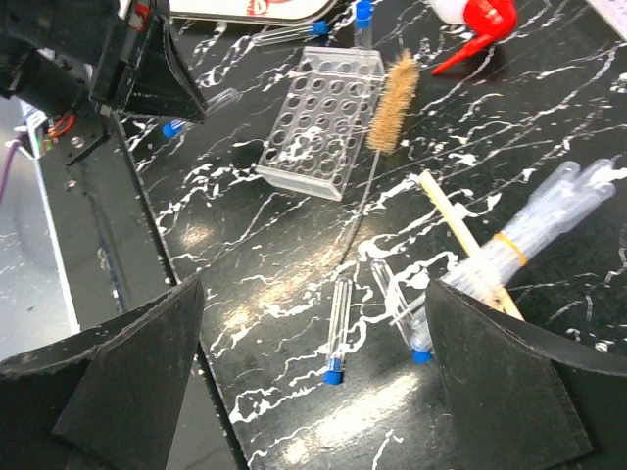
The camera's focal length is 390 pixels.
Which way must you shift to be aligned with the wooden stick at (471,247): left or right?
right
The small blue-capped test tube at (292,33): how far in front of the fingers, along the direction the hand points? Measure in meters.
approximately 0.357 m
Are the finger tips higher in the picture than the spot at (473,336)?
yes
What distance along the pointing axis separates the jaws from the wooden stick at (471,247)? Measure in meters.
approximately 0.099 m
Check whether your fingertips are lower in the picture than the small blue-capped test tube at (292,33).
yes
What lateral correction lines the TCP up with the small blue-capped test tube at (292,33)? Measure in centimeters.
left 2.4 cm
